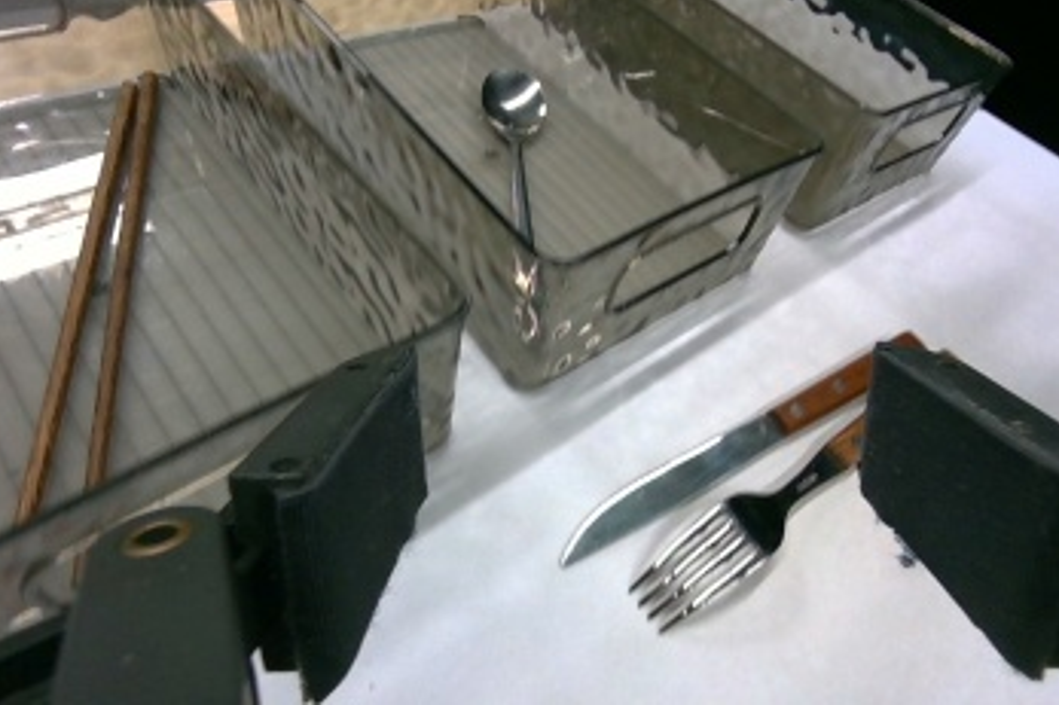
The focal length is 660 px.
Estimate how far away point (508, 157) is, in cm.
35.2
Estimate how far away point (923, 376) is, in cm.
8.5
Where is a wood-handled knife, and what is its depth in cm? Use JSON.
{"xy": [697, 468], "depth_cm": 25.7}
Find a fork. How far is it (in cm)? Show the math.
Location: (715, 553)
Endpoints: (739, 495), (777, 547)
Apparent size = √((777 − 739)² + (547 − 495)²) = 64 px
True size ≈ 2.1 cm
Depth = focal length × true size ÷ apparent size = 660 × 2.1 ÷ 64 = 21.7 cm
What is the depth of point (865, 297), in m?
0.345
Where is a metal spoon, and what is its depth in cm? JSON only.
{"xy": [514, 102], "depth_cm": 35.3}
